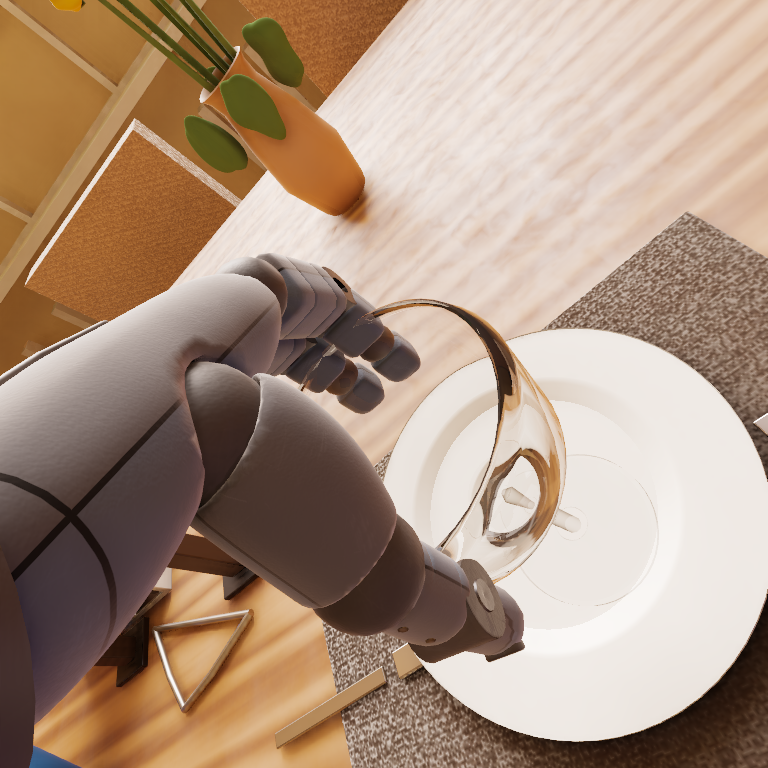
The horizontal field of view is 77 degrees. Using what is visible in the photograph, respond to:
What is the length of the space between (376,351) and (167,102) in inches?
111.53

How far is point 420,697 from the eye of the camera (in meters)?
0.346

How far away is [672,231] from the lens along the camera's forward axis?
0.363 metres

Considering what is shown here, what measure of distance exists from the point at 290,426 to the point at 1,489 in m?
0.036

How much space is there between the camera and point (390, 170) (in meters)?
0.682

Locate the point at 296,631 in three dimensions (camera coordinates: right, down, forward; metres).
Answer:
(-0.082, 0.232, 0.453)

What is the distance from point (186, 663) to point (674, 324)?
23.08 inches

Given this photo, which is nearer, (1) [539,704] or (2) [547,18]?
(1) [539,704]

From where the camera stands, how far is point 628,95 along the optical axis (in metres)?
0.451

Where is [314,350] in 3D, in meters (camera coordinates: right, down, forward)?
(-0.023, -0.011, 0.161)

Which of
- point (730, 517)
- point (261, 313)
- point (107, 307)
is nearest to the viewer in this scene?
point (261, 313)

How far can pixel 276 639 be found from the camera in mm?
465

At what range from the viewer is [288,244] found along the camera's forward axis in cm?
80.2

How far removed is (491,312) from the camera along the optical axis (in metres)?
0.454

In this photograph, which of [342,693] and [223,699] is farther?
[223,699]

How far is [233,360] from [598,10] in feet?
2.149

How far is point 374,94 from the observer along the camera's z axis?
81.8cm

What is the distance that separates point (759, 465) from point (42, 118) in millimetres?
3025

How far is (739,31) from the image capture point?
401mm

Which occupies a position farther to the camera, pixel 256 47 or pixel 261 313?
pixel 256 47

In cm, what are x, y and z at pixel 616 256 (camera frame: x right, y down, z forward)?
(18.8, -10.3, 39.1)

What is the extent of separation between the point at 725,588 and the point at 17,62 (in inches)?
118.80

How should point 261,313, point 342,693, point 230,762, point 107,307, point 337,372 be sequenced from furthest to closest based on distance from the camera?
point 107,307 → point 230,762 → point 342,693 → point 337,372 → point 261,313
